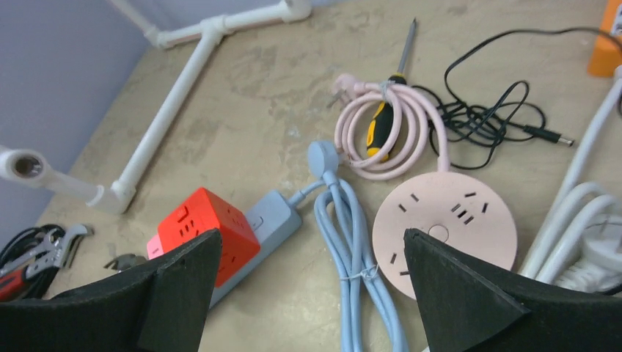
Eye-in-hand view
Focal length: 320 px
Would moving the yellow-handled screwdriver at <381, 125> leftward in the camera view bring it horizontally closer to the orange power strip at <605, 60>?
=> No.
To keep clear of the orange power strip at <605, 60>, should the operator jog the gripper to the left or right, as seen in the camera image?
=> Left.
